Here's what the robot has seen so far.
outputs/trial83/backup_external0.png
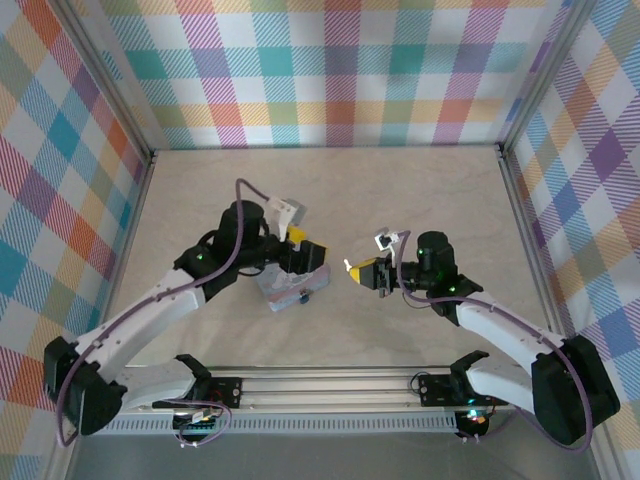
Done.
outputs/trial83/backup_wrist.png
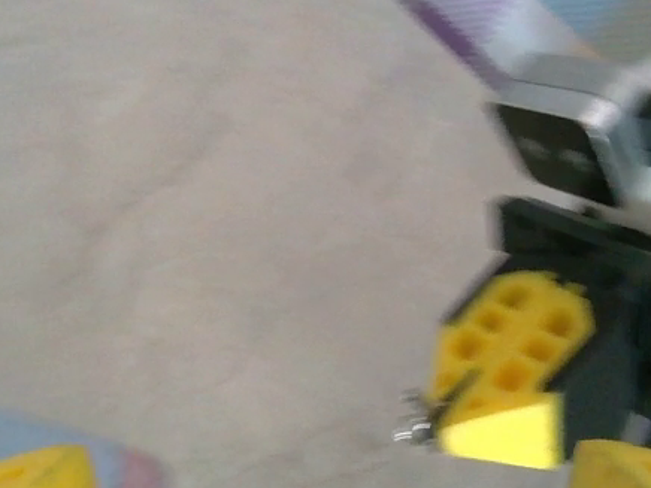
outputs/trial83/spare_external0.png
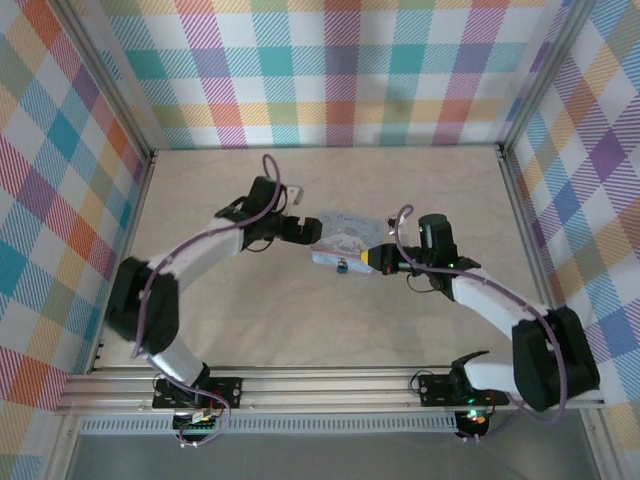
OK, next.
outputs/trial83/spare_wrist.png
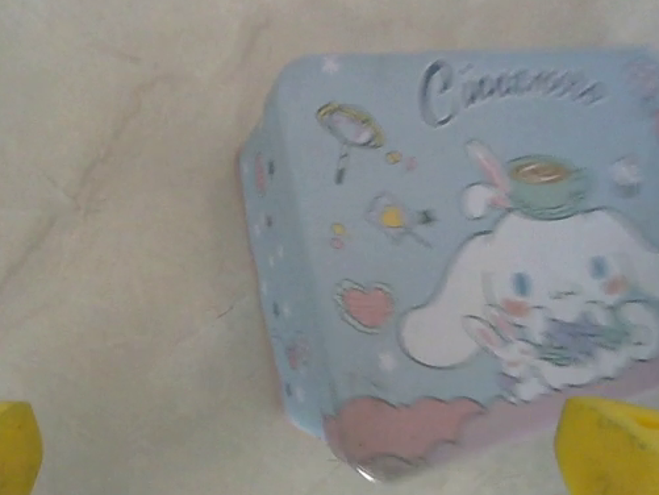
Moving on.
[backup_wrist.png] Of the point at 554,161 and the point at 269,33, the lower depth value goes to the point at 554,161.
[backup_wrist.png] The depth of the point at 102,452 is 235 mm.
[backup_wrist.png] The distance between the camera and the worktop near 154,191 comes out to 402 mm.
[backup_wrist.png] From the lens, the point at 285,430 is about 351 mm away.
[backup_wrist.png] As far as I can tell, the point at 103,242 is 367 mm from the camera.
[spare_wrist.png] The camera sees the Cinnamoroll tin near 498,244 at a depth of 173 mm.
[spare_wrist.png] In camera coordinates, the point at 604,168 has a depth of 196 mm.
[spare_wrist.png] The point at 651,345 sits 192 mm from the camera.
